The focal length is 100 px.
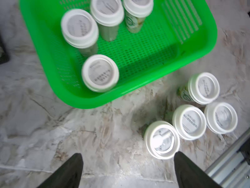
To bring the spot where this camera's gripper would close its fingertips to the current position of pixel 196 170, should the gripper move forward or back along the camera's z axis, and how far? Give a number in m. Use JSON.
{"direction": "back", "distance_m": 0.028}

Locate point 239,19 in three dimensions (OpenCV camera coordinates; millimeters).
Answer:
(431, -260, 390)

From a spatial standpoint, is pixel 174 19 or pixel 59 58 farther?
pixel 174 19

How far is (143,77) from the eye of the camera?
0.651 ft

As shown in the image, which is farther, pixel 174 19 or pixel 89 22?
pixel 174 19

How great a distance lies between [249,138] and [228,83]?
165mm

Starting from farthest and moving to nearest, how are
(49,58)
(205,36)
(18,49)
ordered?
(18,49) → (205,36) → (49,58)

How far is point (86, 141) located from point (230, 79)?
477 mm

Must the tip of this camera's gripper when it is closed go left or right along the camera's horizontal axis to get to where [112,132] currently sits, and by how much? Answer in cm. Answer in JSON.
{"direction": "left", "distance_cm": 3.5}

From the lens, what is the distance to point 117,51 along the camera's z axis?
0.303 meters

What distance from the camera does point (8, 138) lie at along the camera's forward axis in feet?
0.788

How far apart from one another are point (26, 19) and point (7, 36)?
0.504 feet

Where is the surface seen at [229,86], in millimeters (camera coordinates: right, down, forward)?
(343, -22, 335)

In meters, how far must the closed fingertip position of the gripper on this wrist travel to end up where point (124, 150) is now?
0.189

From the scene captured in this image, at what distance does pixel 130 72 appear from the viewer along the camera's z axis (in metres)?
0.294

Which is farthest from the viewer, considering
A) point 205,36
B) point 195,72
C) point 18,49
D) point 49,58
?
point 195,72

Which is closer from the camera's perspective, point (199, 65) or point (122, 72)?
point (122, 72)

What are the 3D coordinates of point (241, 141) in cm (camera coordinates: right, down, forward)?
(35.7, 13.4, 30.5)

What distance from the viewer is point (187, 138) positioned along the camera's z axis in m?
0.216

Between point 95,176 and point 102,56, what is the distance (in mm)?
255

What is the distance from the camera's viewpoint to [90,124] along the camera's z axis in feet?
0.870

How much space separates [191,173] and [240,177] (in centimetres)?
40.2

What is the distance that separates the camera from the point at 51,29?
242mm

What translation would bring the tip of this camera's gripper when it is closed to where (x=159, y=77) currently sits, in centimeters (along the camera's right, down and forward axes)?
(6.4, -8.3, 11.0)

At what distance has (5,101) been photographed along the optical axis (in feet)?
0.828

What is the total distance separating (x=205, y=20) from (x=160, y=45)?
114 mm

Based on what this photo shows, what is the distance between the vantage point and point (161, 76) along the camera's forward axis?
8.07 inches
